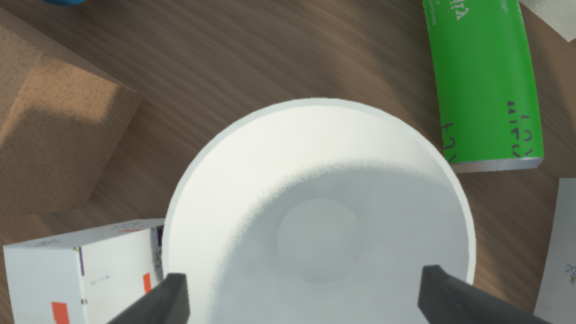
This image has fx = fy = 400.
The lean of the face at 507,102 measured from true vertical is 85°.
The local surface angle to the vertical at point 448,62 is 26°.
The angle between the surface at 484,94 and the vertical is 63°.
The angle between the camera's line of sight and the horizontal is 84°.
